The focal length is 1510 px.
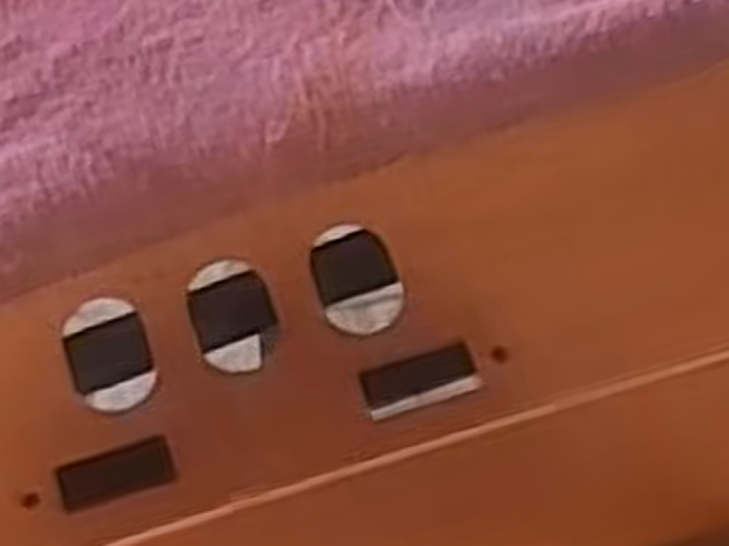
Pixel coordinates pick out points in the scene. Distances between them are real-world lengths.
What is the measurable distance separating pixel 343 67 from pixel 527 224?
12.00 inches

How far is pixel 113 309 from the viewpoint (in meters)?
0.67

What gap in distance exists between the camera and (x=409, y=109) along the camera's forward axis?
15.99 inches

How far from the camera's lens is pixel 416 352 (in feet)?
2.19

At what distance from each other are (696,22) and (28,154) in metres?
0.18

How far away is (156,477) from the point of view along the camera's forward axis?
2.119ft

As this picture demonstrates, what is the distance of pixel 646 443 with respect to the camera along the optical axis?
2.330ft

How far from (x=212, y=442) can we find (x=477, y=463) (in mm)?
139

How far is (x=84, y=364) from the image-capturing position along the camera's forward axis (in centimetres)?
65.6

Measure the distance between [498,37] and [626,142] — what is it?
11.82 inches

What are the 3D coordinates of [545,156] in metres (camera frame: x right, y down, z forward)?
(0.083, -0.053, 0.698)

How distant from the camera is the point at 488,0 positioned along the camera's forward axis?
431mm

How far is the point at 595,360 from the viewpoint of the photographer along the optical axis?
70.9cm

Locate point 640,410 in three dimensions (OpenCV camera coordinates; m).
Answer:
(0.128, 0.064, 0.708)

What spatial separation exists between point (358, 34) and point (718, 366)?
0.34 m

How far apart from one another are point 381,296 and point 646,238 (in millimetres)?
125

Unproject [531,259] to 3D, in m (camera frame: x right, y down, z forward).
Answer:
(0.077, -0.006, 0.705)

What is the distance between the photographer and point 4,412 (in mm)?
647
